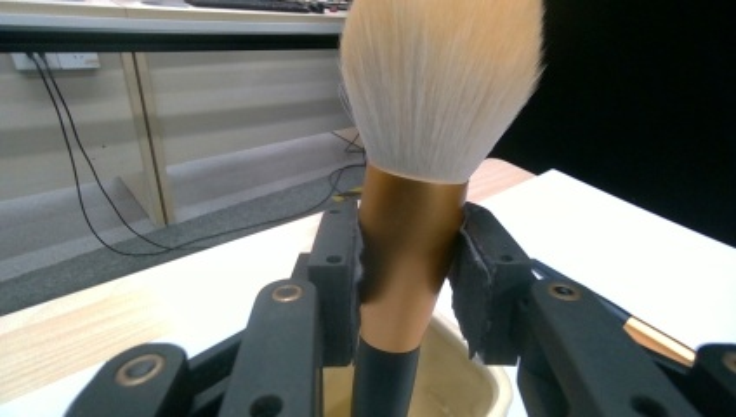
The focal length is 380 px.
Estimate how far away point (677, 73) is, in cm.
74.8
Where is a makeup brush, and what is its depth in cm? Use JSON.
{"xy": [440, 56], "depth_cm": 6.0}
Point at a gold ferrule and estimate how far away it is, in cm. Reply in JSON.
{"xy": [410, 212], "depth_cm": 8.5}
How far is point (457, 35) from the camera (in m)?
0.059
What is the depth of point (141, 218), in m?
1.377
